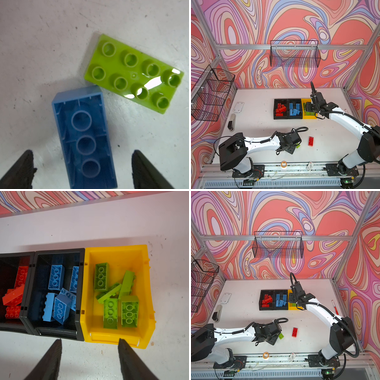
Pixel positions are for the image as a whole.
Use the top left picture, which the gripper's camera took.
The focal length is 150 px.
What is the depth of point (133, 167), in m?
0.093
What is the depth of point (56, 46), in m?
0.109
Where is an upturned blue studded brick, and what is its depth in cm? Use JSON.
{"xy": [84, 145], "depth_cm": 10.0}
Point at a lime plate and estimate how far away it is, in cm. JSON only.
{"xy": [133, 73], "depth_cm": 10.2}
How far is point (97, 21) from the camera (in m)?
0.107
